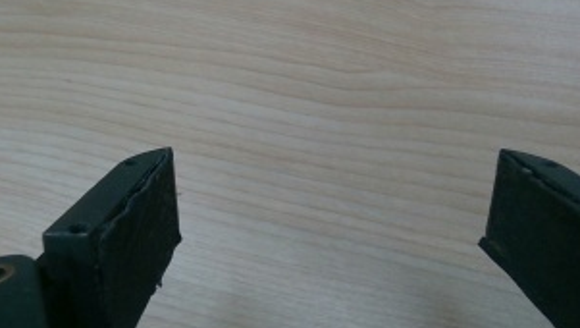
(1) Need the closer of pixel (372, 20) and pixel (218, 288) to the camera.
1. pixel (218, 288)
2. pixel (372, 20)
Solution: 1
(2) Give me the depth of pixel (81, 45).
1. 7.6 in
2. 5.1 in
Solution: 1
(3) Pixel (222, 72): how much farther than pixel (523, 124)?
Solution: 1.0 in
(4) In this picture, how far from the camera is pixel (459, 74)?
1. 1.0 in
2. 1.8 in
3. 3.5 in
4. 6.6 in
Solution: 4
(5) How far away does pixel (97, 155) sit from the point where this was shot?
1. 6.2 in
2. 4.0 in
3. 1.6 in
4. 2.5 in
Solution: 1
